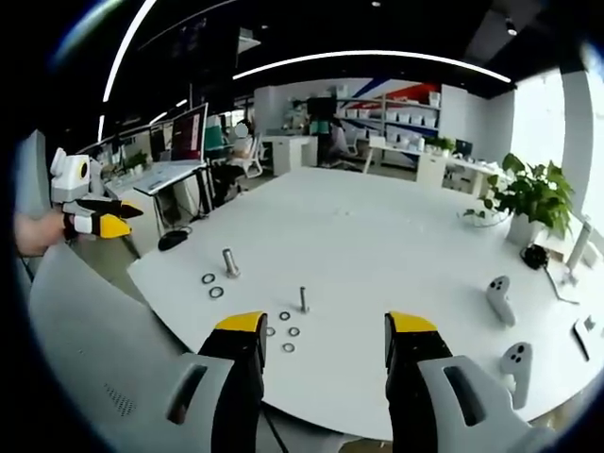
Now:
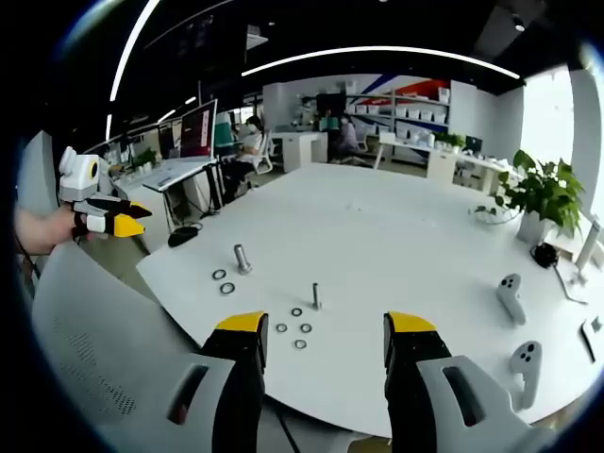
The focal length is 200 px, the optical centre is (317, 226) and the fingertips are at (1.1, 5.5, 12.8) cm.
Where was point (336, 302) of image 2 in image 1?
[325, 305]
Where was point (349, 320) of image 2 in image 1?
[338, 323]
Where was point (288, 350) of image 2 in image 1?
[277, 353]
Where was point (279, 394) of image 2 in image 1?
[270, 397]
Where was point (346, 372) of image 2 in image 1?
[336, 375]
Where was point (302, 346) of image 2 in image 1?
[290, 349]
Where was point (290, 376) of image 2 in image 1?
[281, 379]
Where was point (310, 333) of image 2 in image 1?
[299, 337]
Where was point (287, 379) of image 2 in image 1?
[278, 382]
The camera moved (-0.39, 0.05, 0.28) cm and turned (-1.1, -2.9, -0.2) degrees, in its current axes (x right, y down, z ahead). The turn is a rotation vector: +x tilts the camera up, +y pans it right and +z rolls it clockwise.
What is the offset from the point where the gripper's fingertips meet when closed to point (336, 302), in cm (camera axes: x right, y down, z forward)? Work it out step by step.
In image 1: (325, 305)
Lens distortion: small
Corrected for the turn = (325, 305) rotated by (1.1, 2.9, 0.2) degrees = (335, 301)
Disparity in x = 335 - 336 = -1 px, too small to triangulate
Estimated depth: about 34.0 cm
Right of the camera: about 3.5 cm
Down from the camera: about 13.6 cm
Offset = (right, down, depth) - fingertips = (3.5, 13.6, 34.0) - (1.1, 5.5, 12.8) = (2.4, 8.1, 21.2) cm
Between the fingers? no
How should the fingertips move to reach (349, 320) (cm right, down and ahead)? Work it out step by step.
In image 1: (338, 323)
Lens distortion: small
Corrected for the turn = (338, 323) rotated by (1.1, 2.9, 0.2) degrees = (348, 319)
Disparity in x = 348 - 349 = -1 px, too small to triangulate
Estimated depth: about 30.6 cm
Right of the camera: about 5.5 cm
Down from the camera: about 15.7 cm
Offset = (right, down, depth) - fingertips = (5.5, 15.7, 30.6) - (1.1, 5.5, 12.8) = (4.4, 10.2, 17.8) cm
Between the fingers? no
